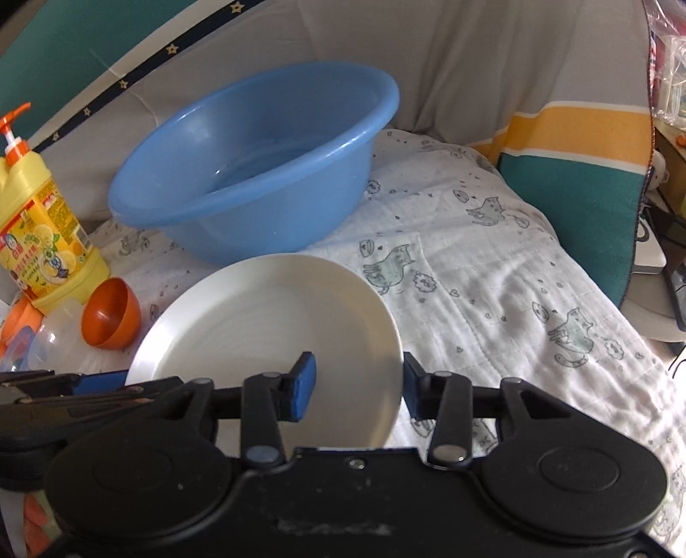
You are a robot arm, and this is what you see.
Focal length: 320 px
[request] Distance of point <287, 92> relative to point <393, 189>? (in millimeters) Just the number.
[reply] 176
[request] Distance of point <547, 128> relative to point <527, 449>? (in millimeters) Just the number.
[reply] 323
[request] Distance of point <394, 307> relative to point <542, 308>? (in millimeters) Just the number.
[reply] 96
